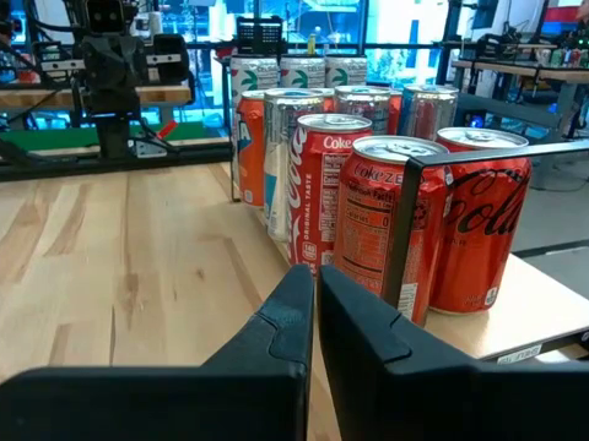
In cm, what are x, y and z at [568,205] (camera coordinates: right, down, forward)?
(170.9, -9.6, 250.4)

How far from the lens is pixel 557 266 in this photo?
1.842 m

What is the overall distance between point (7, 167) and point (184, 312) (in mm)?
488

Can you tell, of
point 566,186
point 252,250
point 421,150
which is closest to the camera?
point 421,150

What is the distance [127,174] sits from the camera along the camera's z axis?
61.6 cm

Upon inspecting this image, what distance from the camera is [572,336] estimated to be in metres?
0.297

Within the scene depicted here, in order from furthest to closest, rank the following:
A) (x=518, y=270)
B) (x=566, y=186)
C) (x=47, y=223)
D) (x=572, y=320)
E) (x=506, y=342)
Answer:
1. (x=566, y=186)
2. (x=47, y=223)
3. (x=518, y=270)
4. (x=572, y=320)
5. (x=506, y=342)

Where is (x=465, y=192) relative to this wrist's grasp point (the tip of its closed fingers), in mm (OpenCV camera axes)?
(101, -35, 144)

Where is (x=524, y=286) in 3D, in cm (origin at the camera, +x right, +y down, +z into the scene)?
(19.4, 5.5, 33.9)

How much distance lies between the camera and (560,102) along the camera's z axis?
2916 millimetres

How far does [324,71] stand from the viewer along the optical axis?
0.491 meters

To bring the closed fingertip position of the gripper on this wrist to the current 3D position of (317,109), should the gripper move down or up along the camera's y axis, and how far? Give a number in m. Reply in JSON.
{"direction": "up", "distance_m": 0.111}

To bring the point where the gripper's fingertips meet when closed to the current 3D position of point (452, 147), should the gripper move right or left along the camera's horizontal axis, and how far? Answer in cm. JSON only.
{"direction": "right", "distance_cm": 10.0}

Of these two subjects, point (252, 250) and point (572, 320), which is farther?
point (252, 250)

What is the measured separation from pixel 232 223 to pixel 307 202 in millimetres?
203

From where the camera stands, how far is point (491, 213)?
0.262 m

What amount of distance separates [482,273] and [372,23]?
445.8 centimetres

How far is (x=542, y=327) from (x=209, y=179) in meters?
0.462

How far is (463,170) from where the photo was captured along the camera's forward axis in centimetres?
24.8

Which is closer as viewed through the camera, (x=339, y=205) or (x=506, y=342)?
(x=339, y=205)

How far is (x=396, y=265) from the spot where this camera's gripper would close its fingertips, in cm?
13.8

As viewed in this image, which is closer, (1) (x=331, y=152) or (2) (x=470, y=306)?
(1) (x=331, y=152)

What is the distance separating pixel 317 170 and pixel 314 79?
254 millimetres

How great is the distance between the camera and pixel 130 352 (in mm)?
293

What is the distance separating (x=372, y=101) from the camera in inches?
13.90

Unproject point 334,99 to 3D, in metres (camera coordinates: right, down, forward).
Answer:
(0.037, -0.113, 0.373)

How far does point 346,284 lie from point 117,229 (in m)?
0.425
